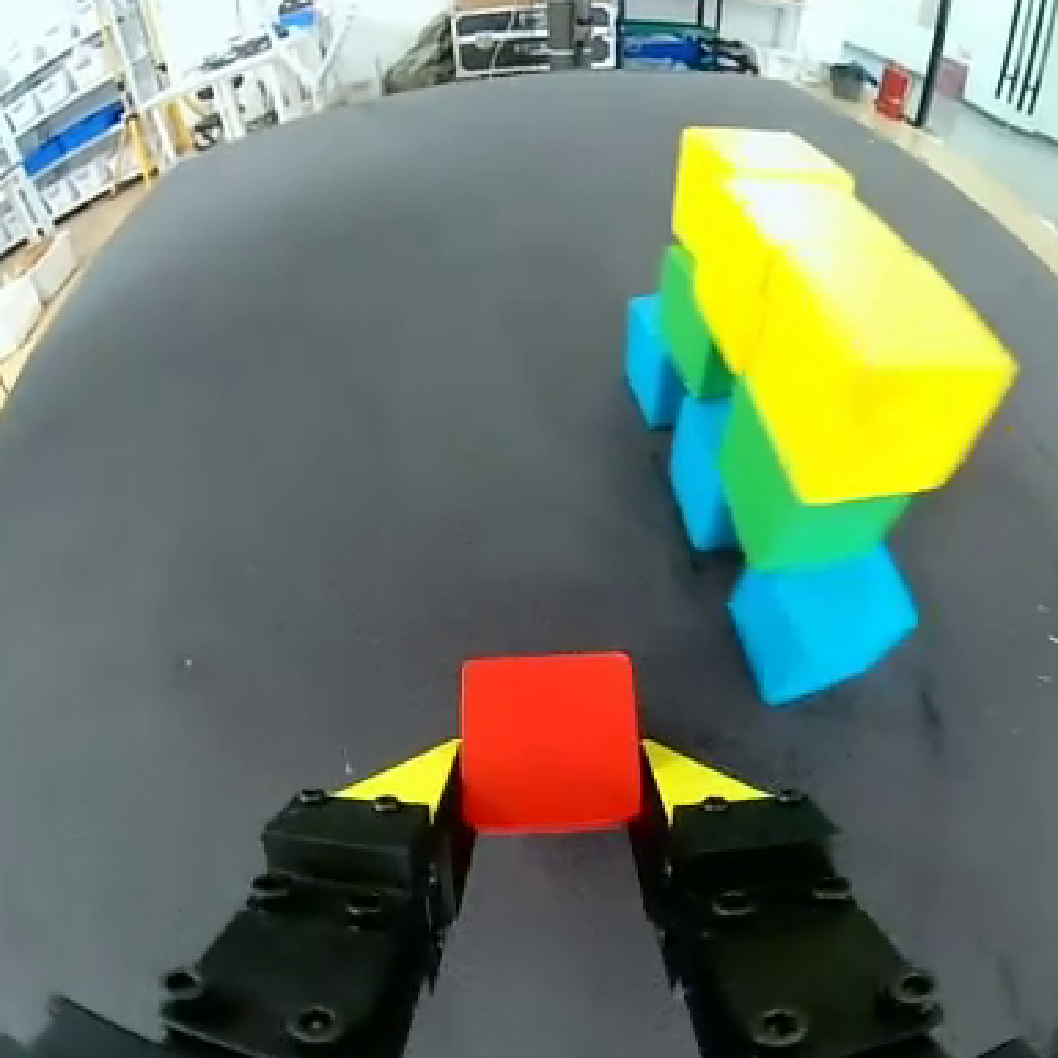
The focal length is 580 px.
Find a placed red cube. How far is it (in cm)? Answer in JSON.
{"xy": [550, 735], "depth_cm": 9.5}
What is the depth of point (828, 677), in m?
0.118
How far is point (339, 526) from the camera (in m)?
0.156
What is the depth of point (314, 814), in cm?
7.2
